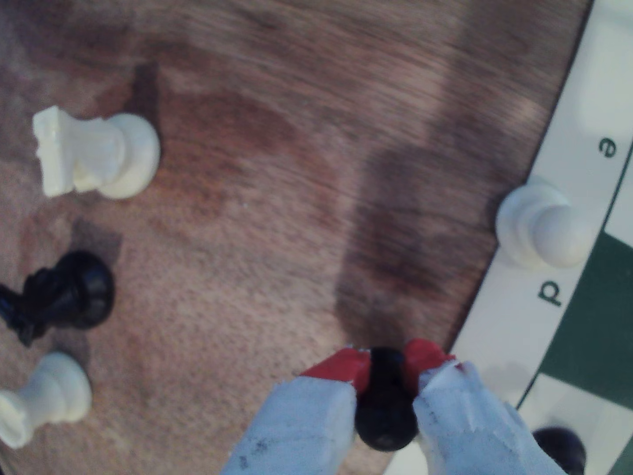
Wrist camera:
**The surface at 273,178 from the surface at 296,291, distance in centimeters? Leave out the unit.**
2.7

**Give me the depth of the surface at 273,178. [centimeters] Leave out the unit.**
12.7

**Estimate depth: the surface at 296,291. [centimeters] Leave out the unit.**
12.8

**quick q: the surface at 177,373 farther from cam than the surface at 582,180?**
Yes.

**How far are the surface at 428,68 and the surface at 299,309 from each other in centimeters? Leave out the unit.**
6.4

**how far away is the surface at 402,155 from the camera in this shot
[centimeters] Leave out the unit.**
12.1

